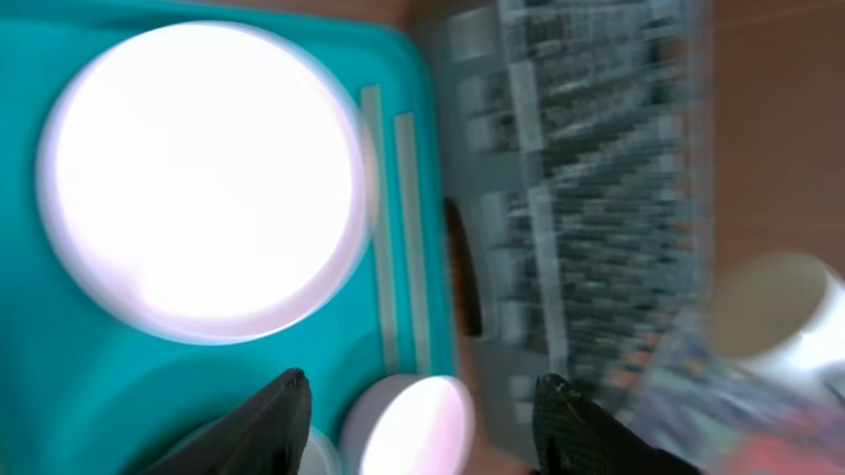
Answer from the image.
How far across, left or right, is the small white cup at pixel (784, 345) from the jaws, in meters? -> right by 0.275 m
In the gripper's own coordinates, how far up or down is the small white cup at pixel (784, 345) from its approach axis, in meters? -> down by 0.143 m
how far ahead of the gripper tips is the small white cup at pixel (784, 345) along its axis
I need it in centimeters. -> about 18.5 cm
